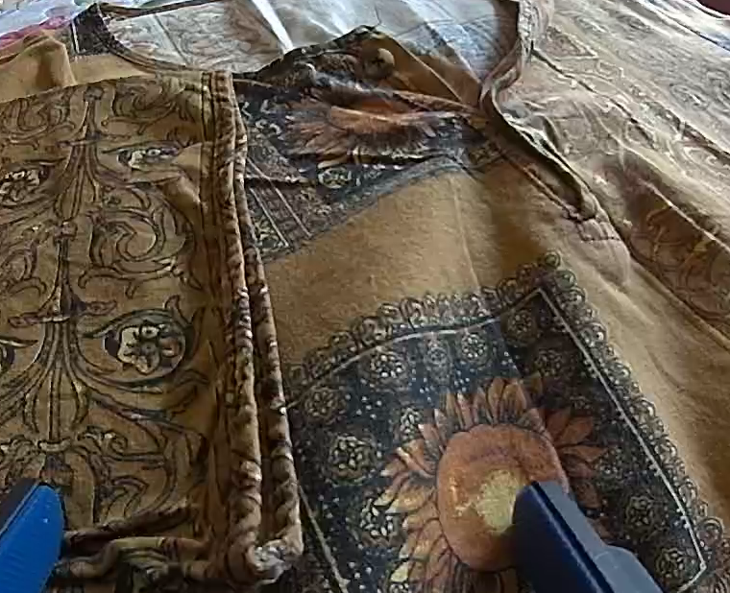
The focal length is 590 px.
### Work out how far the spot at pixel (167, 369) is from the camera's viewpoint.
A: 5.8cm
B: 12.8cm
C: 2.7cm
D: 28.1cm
B

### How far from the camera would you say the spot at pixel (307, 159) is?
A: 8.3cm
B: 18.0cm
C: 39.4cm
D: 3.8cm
B

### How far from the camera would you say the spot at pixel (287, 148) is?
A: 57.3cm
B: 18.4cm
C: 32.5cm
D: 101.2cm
B

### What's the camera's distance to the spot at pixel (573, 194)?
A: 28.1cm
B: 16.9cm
B

